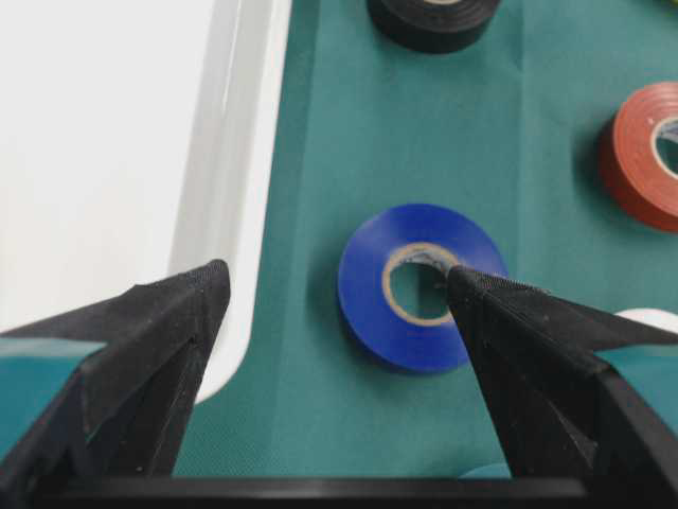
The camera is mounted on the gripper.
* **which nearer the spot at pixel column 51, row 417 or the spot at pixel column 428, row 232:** The spot at pixel column 51, row 417.
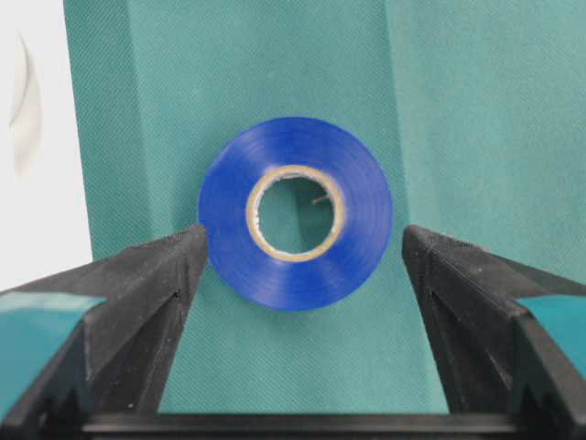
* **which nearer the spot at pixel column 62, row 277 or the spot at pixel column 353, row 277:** The spot at pixel column 62, row 277.
